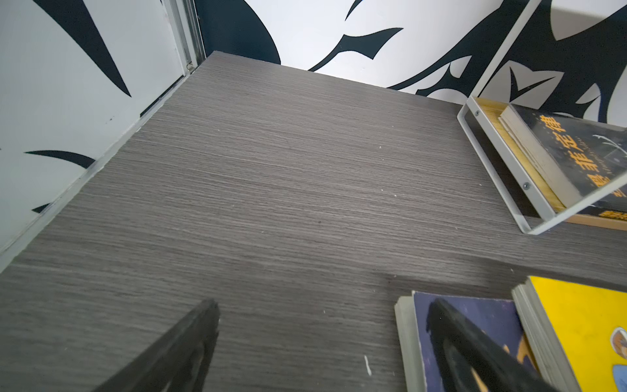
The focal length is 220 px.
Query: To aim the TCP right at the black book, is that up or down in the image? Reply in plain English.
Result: Shift up, then it points at the black book.
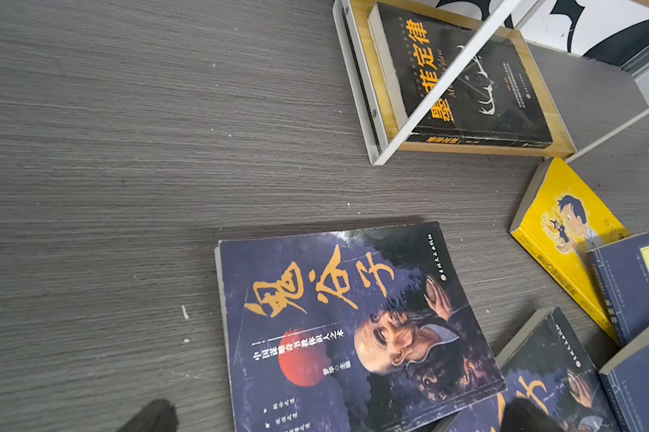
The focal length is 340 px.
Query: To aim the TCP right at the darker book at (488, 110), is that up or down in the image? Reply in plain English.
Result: Shift up, then it points at the darker book at (488, 110).
